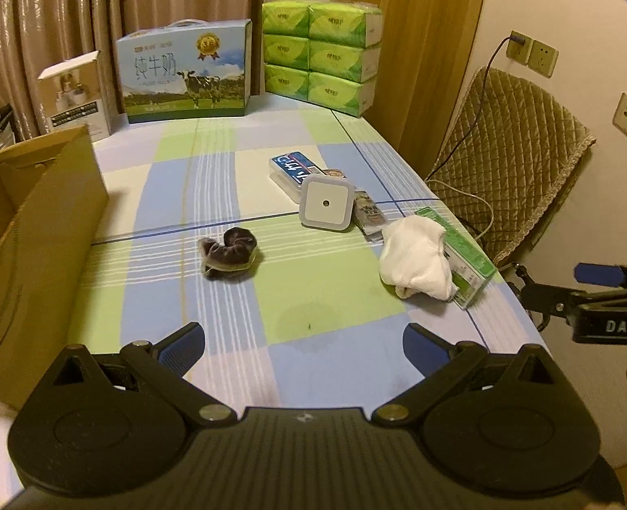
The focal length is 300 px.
Question: Report the point-to-point distance between the surface at (438, 208) and the surface at (451, 40).
Answer: 0.68 m

Question: Distance from the surface at (171, 53) to the surface at (364, 315)?
Answer: 0.58 m

Question: I need to know which is nearer the camera, the surface at (364, 315) or the surface at (348, 117).
Answer: the surface at (364, 315)

Question: How far into the scene is the surface at (79, 67), counting from the camera?
Answer: 0.36 m

Question: Tell me: the surface at (438, 208) or the surface at (210, 124), which is nearer the camera?
Answer: the surface at (438, 208)

